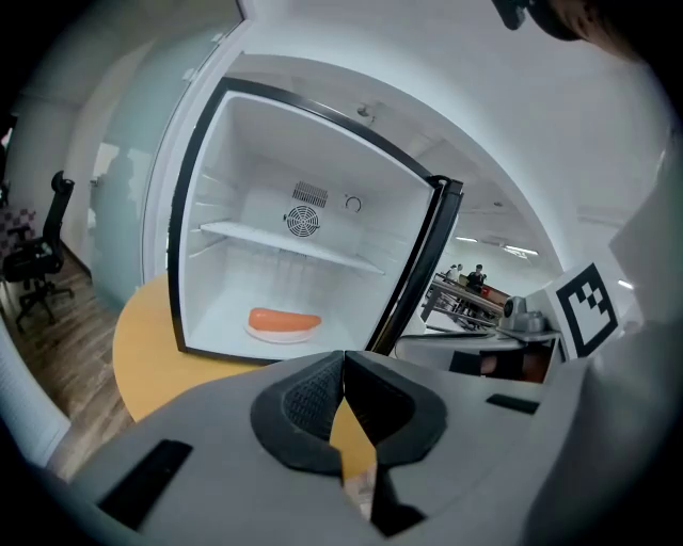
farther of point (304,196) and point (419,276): Point (304,196).
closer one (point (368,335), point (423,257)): Point (423,257).
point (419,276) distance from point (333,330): 26.7 centimeters.
